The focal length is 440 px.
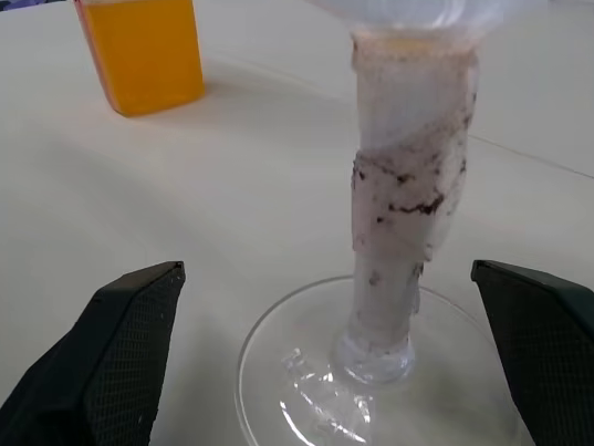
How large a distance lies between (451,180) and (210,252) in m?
0.10

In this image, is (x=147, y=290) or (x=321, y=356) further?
(x=321, y=356)

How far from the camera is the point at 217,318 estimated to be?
5.03 inches

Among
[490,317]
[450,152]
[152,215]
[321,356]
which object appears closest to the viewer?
[450,152]

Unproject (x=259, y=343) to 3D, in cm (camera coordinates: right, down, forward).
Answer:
(-1.1, 3.3, 12.0)

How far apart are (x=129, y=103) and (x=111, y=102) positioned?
19mm

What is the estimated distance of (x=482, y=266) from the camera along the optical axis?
0.10m

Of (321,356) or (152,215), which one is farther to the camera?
(152,215)

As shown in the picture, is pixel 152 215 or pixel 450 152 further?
pixel 152 215

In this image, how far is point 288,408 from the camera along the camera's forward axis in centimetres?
10.5

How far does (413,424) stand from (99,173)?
17.4cm

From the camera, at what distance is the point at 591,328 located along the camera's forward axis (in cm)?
6.6

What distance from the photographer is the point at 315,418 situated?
10.3cm

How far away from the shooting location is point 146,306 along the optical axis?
0.252ft

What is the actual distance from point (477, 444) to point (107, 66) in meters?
0.24

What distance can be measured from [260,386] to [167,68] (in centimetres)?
20.7

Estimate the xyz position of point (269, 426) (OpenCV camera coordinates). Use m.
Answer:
(-0.007, 0.048, 0.101)

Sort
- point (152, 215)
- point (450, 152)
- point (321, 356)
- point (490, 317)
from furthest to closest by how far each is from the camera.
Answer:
point (152, 215), point (321, 356), point (490, 317), point (450, 152)

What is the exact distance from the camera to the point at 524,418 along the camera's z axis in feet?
0.27

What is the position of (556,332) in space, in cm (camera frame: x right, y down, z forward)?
(4.3, 1.8, 7.2)

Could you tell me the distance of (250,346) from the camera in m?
0.12

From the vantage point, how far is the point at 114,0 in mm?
226
